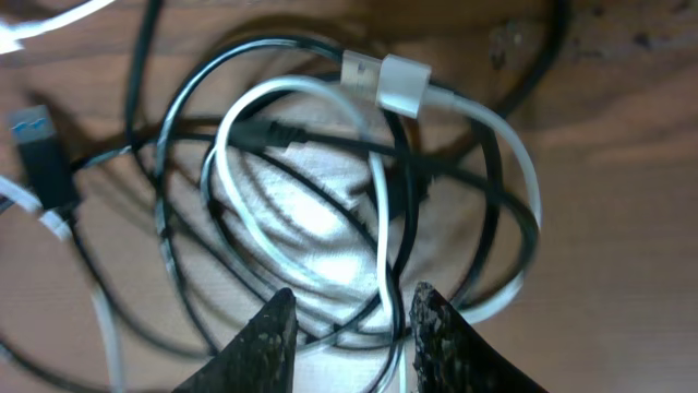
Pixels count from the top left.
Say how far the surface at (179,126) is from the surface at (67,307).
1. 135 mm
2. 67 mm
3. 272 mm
1. 135 mm
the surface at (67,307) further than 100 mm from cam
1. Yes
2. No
1. Yes
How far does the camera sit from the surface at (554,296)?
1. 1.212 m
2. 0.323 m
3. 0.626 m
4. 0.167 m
4. 0.167 m
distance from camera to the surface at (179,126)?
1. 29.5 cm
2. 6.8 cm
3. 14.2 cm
3. 14.2 cm
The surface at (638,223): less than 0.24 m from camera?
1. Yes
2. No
1. Yes
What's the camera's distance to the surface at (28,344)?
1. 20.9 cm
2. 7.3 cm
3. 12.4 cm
1. 20.9 cm
